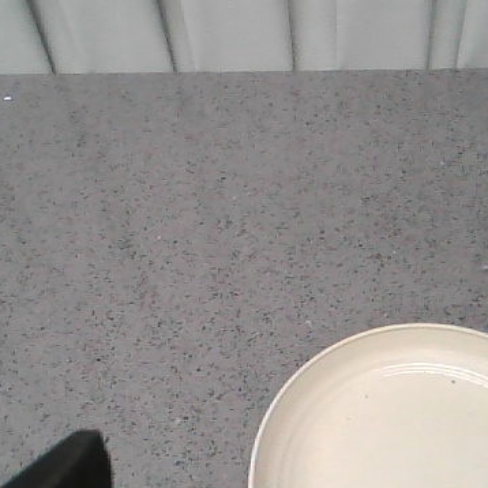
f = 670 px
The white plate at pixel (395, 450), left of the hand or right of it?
Should be right.
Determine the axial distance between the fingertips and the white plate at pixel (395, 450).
8.8 inches more.
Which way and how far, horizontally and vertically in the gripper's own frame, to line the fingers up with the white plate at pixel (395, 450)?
It's 1.8 inches to the right and 5.9 inches down.
